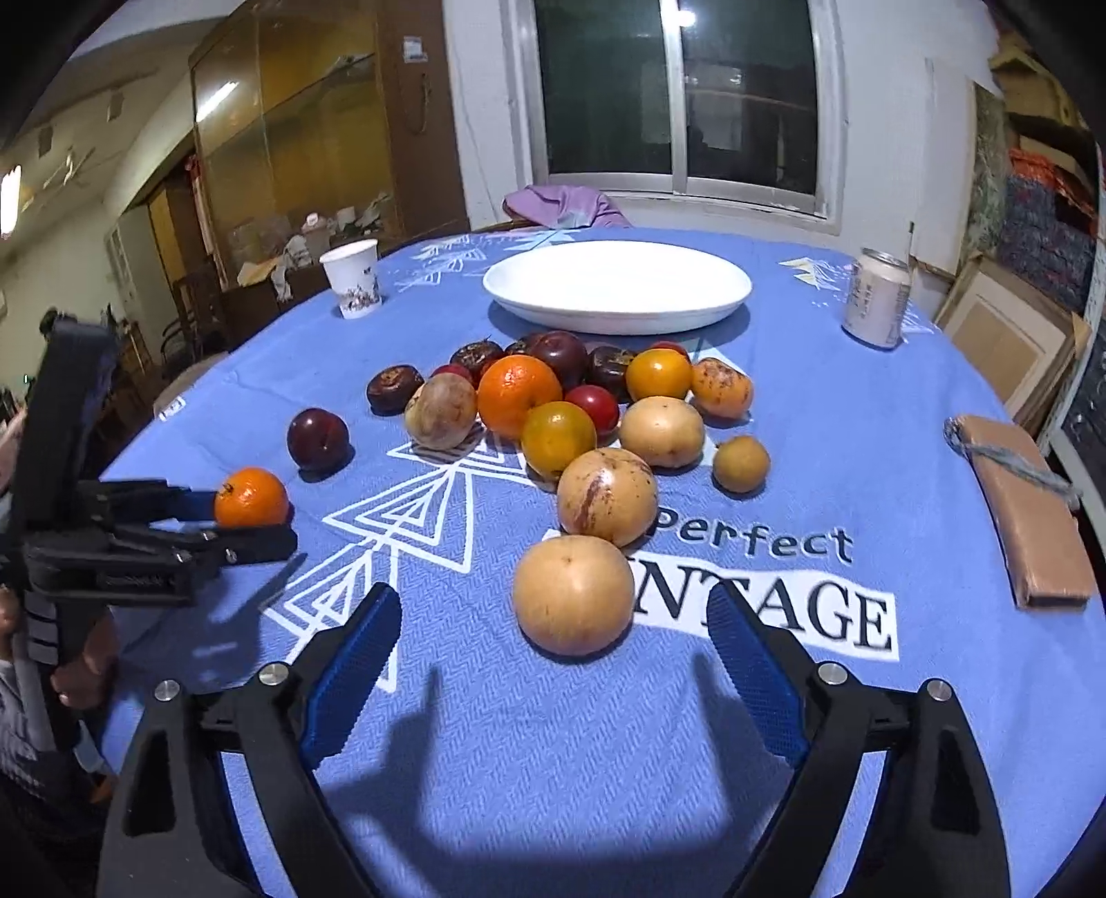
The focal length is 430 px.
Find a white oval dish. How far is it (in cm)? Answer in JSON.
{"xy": [616, 288], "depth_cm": 41.0}
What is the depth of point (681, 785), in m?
0.104
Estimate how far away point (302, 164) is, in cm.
122.8
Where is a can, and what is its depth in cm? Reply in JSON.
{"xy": [881, 278], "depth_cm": 27.2}
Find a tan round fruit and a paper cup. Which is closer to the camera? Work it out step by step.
Tan round fruit: pixel (574, 584), depth ≈ 13.6 cm
Paper cup: pixel (351, 266), depth ≈ 40.5 cm
Compare the depths: 13.6 < 40.5
Answer: tan round fruit
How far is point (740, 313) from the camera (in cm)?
36.8
